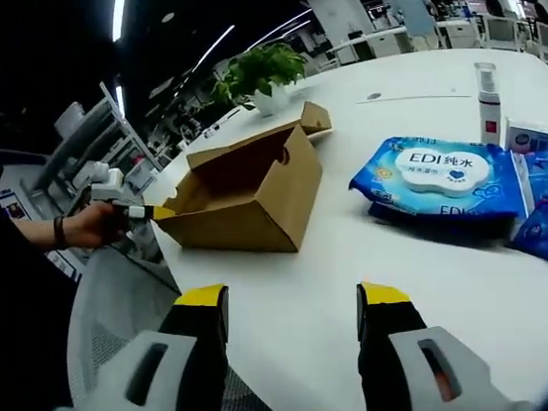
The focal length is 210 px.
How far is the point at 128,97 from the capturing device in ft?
12.189

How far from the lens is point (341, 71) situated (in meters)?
0.826

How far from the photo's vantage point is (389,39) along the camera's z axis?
182.0 cm

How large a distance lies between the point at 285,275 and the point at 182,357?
186 millimetres

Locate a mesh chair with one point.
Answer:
(122, 298)

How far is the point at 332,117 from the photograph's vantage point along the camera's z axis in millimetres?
468

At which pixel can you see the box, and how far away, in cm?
[252, 209], 20.9 cm

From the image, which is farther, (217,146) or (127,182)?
(127,182)

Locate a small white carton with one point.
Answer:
(540,140)

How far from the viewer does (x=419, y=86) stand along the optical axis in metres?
0.359

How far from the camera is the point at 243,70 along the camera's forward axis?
617 mm

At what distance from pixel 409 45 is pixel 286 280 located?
3489mm

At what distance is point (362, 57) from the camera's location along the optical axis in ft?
10.513

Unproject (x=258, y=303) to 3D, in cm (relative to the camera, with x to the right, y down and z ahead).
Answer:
(-2.0, 11.3, 22.1)

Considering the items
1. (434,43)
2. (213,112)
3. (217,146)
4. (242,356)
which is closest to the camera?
(242,356)

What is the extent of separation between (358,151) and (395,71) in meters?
0.479

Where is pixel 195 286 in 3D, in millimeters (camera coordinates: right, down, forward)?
(-127, 130, 302)

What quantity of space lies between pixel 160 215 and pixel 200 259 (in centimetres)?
11.7

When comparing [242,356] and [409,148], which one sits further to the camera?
[409,148]

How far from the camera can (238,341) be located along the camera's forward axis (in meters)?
0.196

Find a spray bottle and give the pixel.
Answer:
(487,105)

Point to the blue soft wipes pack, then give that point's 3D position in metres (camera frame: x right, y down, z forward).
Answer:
(439,174), at (0.157, -0.028, 0.152)
